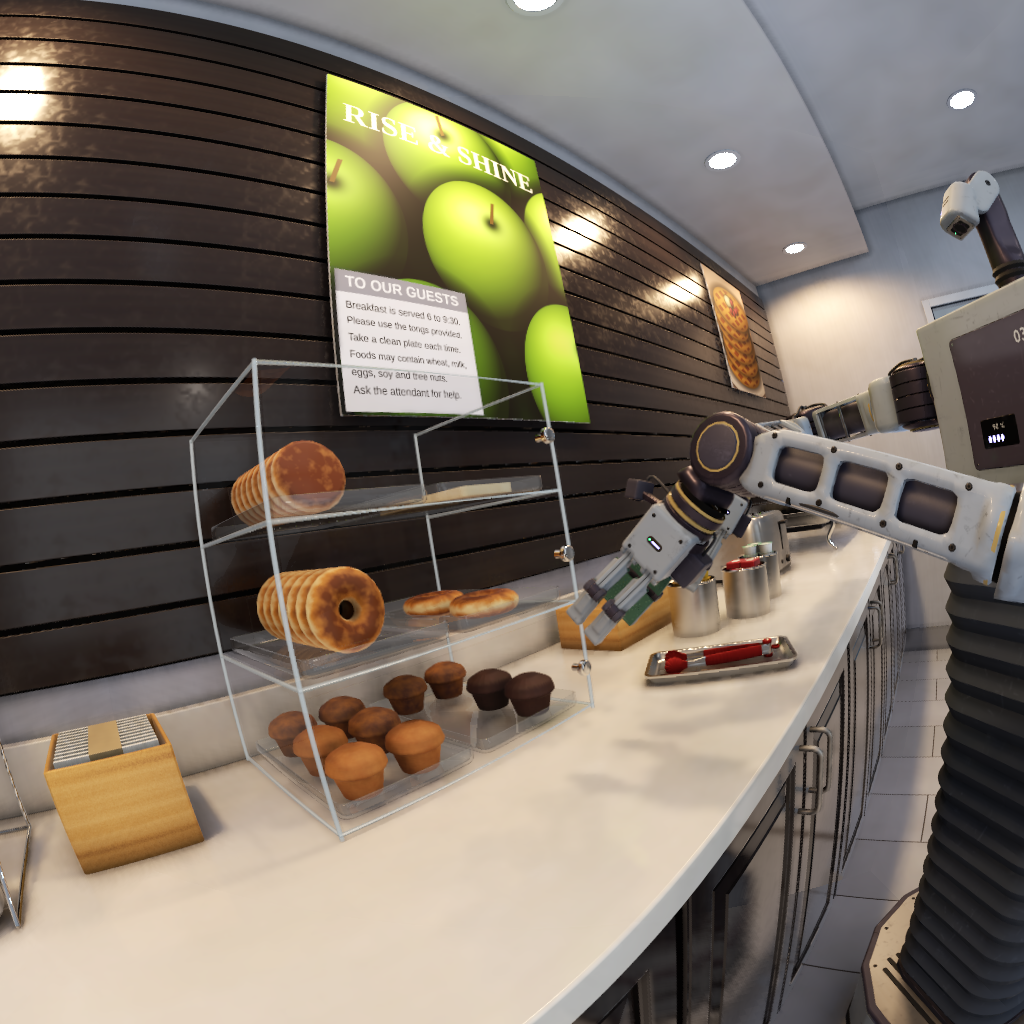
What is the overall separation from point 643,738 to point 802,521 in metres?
1.533

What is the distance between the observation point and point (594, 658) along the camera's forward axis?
101.4 cm

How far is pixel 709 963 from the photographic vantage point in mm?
415

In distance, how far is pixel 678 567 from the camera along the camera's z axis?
52.1cm

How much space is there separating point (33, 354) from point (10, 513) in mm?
226

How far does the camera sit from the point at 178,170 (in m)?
0.668

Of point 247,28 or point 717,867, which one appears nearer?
point 717,867

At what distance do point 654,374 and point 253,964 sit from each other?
1.798 metres

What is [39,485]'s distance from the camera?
1.687 ft

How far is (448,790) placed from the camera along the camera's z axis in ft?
1.789

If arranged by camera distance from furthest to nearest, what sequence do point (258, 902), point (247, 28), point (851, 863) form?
1. point (851, 863)
2. point (247, 28)
3. point (258, 902)

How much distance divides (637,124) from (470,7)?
793mm

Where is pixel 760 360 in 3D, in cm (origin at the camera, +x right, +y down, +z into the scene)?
(143.1, -87.3, 274.5)

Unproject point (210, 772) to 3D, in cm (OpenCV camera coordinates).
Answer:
(-43.8, 37.8, 62.0)

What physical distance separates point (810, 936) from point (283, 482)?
1.404 metres

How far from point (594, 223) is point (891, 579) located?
1.909m

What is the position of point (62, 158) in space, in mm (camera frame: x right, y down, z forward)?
(-749, -589, 512)

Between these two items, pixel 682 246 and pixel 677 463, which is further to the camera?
pixel 682 246

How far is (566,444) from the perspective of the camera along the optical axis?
4.311 ft

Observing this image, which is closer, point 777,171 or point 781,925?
point 781,925

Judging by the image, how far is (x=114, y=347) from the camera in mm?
603

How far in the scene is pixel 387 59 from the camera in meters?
1.058

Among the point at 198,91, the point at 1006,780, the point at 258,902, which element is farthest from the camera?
the point at 198,91
